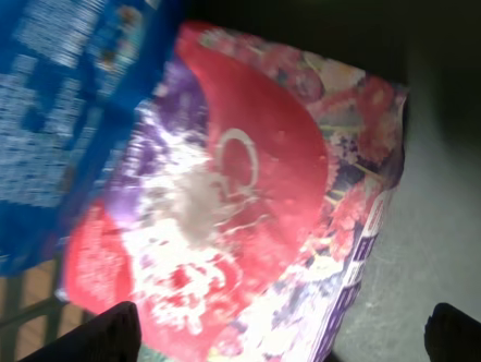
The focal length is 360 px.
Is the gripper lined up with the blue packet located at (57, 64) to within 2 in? no
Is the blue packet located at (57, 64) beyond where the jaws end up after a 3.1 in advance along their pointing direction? no
